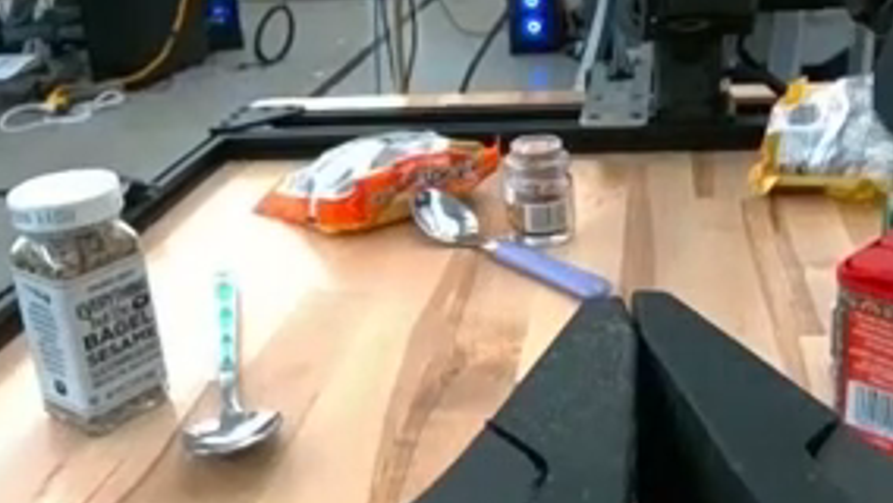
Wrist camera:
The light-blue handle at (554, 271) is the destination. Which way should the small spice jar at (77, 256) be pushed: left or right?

right

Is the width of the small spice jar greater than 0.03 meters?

yes

